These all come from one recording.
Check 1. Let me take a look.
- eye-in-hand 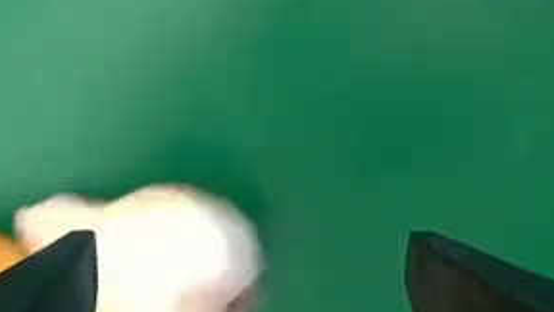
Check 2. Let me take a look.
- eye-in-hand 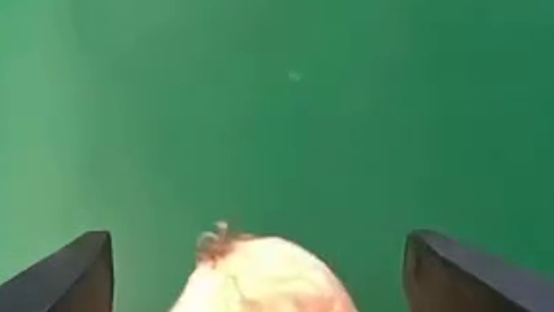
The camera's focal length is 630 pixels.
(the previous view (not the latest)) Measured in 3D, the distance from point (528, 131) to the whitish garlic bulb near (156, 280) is 4.1 inches.
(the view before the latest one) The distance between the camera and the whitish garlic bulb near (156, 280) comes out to 5.6 inches.
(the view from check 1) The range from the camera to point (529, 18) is 6.5 inches.
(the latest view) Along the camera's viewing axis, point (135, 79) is 7.4 inches out.
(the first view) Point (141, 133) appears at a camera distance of 6.7 inches.
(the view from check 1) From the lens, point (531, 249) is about 7.0 inches away.
